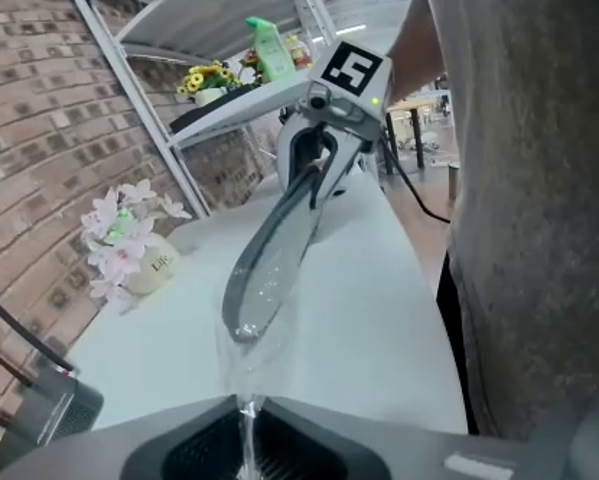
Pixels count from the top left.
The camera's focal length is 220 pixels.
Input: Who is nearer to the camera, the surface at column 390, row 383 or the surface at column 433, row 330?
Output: the surface at column 390, row 383
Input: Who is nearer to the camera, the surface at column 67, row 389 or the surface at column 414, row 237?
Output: the surface at column 67, row 389
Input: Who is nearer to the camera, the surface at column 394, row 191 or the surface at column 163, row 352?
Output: the surface at column 163, row 352
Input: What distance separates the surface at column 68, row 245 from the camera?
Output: 31.1 cm
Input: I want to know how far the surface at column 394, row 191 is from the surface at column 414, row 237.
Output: 85.3 cm
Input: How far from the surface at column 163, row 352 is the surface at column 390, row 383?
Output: 24.7 cm
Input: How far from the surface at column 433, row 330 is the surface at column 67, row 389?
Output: 39.2 cm
